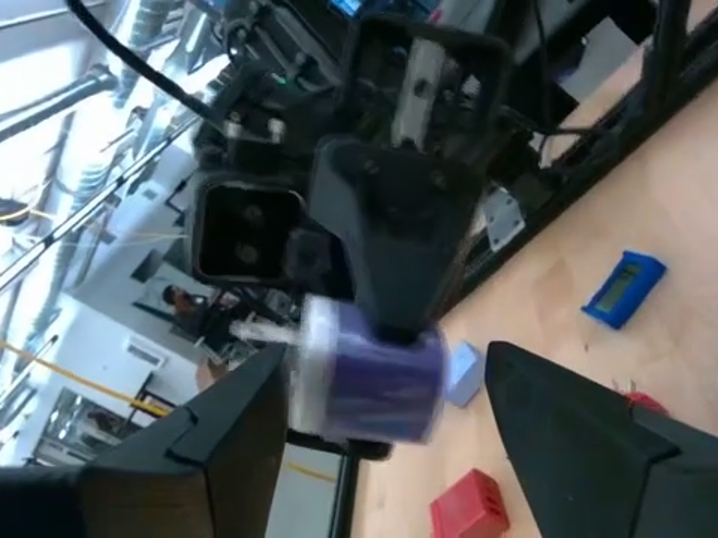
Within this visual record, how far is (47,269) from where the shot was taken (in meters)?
4.32

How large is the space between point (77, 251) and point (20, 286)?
634 mm

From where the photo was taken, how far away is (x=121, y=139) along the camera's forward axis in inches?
183.58

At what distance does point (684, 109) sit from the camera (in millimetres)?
469

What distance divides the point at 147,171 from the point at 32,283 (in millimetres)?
1557

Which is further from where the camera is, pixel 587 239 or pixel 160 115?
pixel 160 115

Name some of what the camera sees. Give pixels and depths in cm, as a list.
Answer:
- plug [373, 380]: 11.3 cm

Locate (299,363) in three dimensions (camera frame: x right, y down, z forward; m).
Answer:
(-0.014, 0.023, 0.118)

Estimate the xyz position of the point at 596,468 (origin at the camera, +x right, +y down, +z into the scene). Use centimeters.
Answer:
(3.3, 2.8, 6.9)

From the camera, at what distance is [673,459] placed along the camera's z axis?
0.06 metres

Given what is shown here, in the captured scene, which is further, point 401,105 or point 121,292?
point 121,292

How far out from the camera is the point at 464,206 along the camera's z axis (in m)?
0.17

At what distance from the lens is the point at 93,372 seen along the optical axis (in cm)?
467.2

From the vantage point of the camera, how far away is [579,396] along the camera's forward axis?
3.04 inches

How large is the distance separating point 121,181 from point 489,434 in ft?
16.47

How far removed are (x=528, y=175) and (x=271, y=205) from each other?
1.351 feet

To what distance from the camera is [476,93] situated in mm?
182

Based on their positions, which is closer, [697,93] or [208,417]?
[208,417]
